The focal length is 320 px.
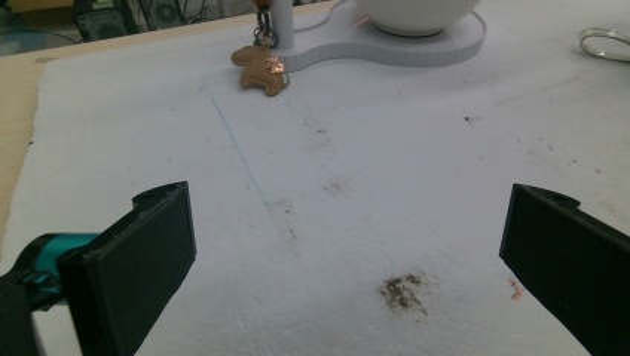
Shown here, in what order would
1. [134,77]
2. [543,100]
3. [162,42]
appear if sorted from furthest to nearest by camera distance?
[162,42] → [134,77] → [543,100]

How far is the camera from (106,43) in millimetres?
382

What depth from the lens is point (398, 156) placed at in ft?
0.723

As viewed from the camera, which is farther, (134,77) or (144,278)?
(134,77)

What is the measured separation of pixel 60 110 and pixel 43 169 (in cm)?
7.0

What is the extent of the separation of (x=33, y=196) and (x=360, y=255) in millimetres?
200

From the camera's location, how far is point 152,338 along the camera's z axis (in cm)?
14.1

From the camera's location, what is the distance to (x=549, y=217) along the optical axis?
0.078 m

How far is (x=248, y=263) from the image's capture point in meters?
0.166

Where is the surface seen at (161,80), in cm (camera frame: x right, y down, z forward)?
(-13.7, -8.6, 28.5)

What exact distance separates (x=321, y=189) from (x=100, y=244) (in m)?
0.148

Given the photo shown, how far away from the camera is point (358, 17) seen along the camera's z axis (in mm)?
351

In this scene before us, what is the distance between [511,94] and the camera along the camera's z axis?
27.3cm

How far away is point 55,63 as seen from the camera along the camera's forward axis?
1.008 feet

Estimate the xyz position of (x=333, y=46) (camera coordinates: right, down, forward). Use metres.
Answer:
(0.017, -0.125, 0.306)

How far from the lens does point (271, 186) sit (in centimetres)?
20.1

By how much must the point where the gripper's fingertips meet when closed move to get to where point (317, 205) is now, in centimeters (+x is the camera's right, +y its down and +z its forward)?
(-0.8, 0.9, 7.8)

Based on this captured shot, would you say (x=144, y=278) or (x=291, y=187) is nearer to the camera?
(x=144, y=278)

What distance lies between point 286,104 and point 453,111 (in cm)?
13.4

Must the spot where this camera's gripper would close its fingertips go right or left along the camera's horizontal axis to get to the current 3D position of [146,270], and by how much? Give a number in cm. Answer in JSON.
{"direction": "left", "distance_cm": 4.5}

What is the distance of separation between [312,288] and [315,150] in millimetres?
99

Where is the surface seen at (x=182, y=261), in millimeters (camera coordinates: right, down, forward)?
(-35, 22, 83)

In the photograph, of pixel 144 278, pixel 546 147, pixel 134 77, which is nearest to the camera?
pixel 144 278

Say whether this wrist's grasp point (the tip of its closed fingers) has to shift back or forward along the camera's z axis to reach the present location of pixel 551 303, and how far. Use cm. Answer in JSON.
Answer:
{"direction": "back", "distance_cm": 3.6}

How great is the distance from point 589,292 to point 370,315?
3.75 inches

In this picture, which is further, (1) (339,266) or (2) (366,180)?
(2) (366,180)

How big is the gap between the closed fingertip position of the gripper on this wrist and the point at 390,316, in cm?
7.0
